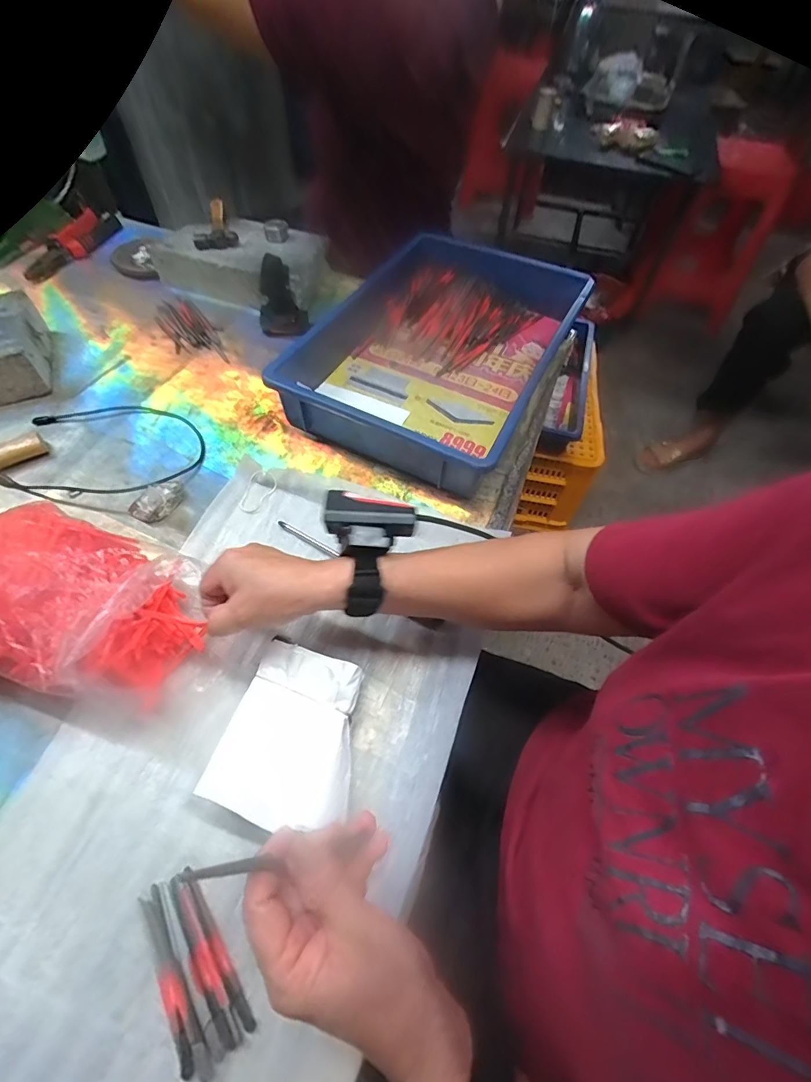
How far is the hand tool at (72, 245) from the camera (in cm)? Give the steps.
Edges: (26, 280), (115, 213)
Real size across the view ≈ 19.4 cm
Apparent size = √((115 - 26)² + (280 - 213)²) = 111 px
Focal length ≈ 460 px
Distance from the camera = focal length · real size / apparent size = 460 · 19.4 / 111 = 80.4 cm
